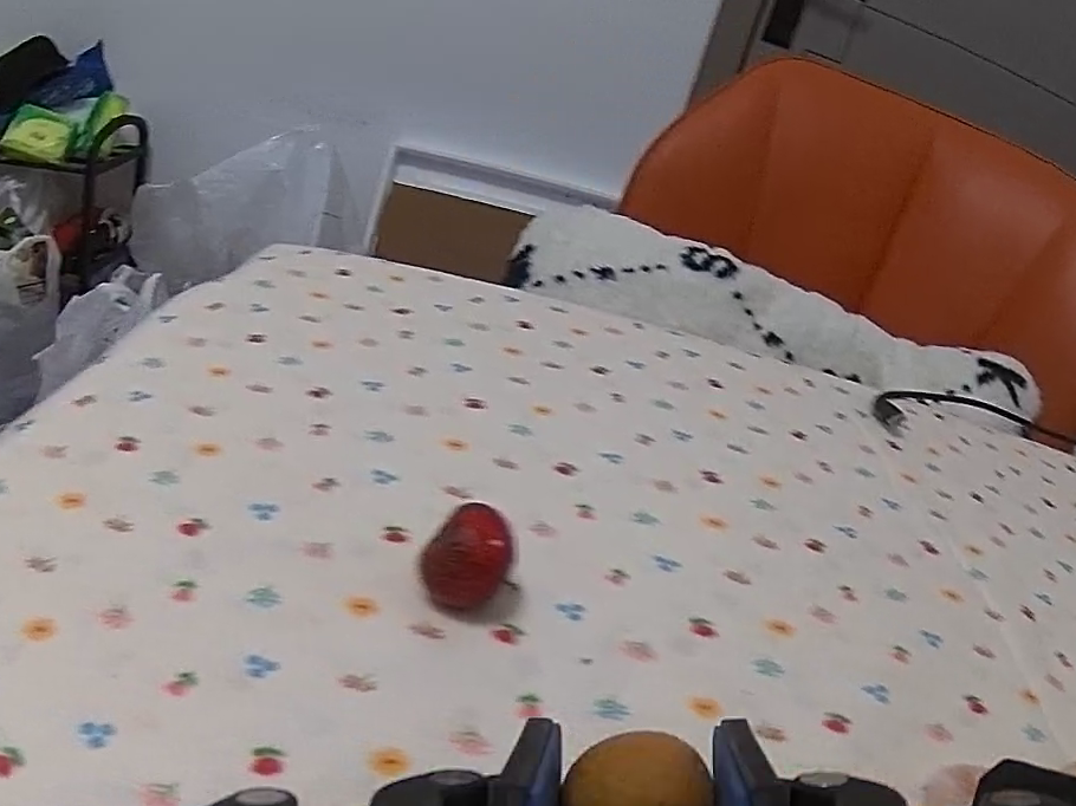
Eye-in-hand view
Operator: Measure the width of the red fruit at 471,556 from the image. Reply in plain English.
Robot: The true width of the red fruit at 471,556 is 2.7 cm.
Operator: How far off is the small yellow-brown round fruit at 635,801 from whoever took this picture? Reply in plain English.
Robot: The distance between the lens and the small yellow-brown round fruit at 635,801 is 13.1 cm.
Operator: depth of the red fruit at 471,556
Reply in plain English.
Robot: The photo places the red fruit at 471,556 at a depth of 20.7 cm.
